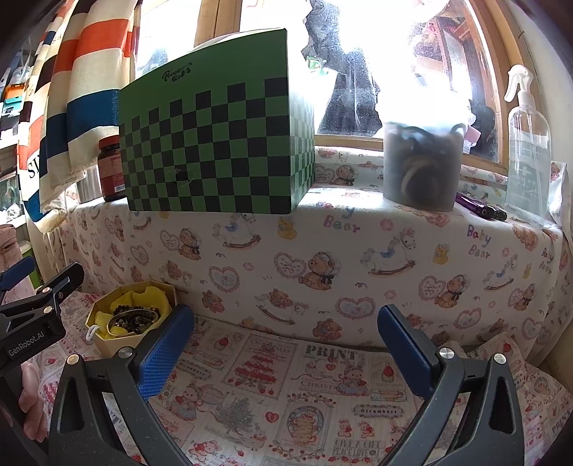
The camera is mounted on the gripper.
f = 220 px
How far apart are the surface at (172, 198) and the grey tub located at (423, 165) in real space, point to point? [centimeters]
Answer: 21.2
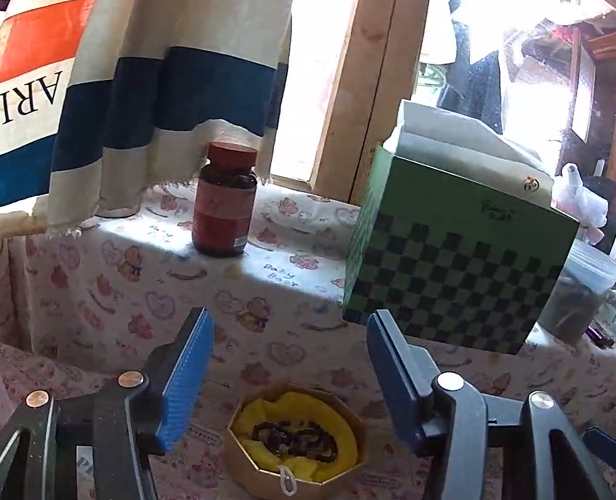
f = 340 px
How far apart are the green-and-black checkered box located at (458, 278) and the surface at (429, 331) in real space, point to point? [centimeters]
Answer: 5.1
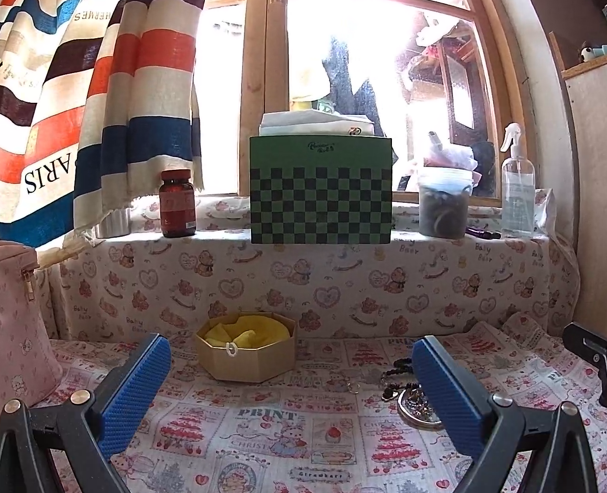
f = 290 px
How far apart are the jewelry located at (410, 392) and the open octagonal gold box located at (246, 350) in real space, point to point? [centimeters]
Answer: 17.8
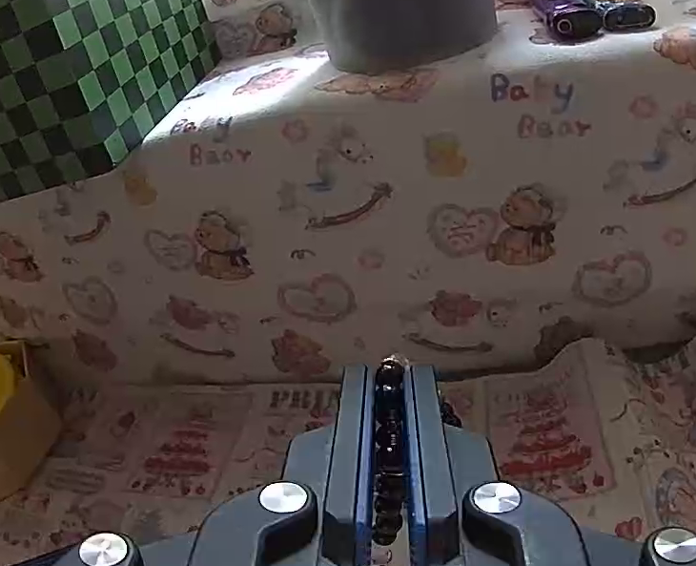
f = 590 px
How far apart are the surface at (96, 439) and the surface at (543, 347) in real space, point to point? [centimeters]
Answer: 24.7
